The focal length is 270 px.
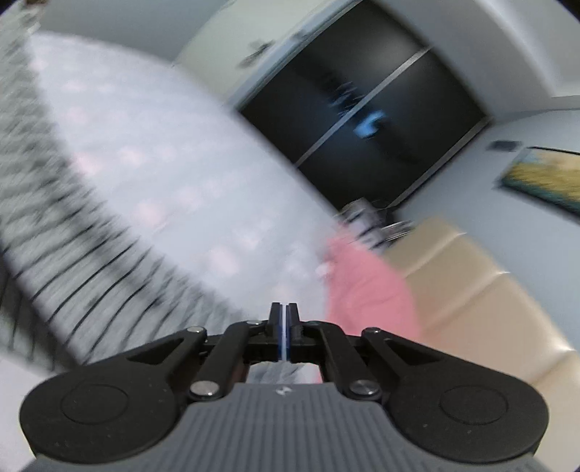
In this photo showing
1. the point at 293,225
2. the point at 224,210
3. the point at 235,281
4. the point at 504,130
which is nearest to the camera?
the point at 235,281

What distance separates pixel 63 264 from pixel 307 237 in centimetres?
89.7

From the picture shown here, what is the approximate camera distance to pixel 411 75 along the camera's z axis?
6.285ft

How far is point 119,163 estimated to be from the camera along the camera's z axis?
50.7cm

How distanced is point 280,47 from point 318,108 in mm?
680

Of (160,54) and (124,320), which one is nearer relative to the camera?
(124,320)

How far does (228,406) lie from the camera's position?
0.163 feet

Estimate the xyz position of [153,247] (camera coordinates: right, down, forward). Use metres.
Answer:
(-0.252, 0.006, 0.453)

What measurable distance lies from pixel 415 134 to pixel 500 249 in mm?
1527

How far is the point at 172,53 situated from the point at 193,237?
2.484 meters

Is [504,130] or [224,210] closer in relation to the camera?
[224,210]

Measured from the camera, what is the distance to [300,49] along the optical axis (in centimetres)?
195.6

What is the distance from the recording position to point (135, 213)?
1.531 ft

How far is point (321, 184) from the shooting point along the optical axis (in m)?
2.404

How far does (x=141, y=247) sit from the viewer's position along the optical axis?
0.429m

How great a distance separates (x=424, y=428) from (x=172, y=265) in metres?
0.487

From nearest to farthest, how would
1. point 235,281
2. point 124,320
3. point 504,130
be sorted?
point 124,320 < point 235,281 < point 504,130

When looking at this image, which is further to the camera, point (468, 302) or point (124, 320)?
point (468, 302)

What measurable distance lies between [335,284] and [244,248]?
0.321m

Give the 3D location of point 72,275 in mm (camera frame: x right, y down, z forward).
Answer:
(-299, 42, 281)

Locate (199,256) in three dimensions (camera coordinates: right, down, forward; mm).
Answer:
(-188, 25, 541)

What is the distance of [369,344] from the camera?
0.263ft

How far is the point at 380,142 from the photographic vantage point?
222.0 cm
